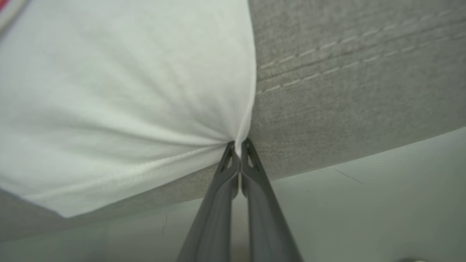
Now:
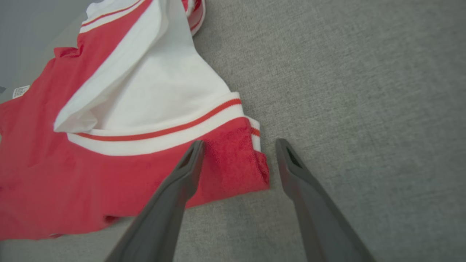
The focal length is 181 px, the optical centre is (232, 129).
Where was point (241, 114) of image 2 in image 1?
moved
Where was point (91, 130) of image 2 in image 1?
out of view
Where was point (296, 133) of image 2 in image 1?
moved
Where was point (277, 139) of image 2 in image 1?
moved
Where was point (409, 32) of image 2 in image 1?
out of view
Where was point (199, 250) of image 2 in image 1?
out of view
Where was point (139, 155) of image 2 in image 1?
out of view
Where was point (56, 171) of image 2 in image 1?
out of view
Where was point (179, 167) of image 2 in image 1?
on the gripper
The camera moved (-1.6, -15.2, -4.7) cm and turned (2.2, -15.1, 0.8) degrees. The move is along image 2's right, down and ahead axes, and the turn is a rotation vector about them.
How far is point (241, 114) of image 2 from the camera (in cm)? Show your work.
Same point in image 1: it moved, so can't triangulate
Estimated depth ~ 10.3 cm
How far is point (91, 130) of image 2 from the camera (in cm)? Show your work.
Same point in image 1: out of view, so can't triangulate
Estimated depth ~ 13.1 cm
